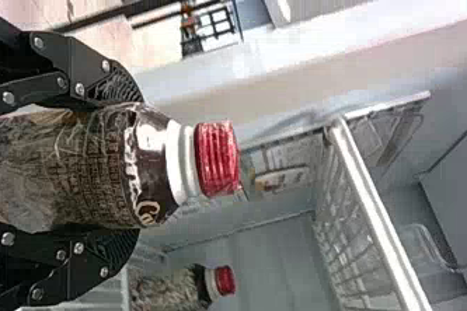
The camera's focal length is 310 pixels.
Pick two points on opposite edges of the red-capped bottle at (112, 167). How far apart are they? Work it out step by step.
Real size ≈ 5.4 cm
Endpoints: (111, 107), (115, 228)
Apparent size = √((115 - 111)² + (228 - 107)²) = 121 px
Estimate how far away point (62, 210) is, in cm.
13.5
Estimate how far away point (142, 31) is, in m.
2.882
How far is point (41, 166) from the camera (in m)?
0.130
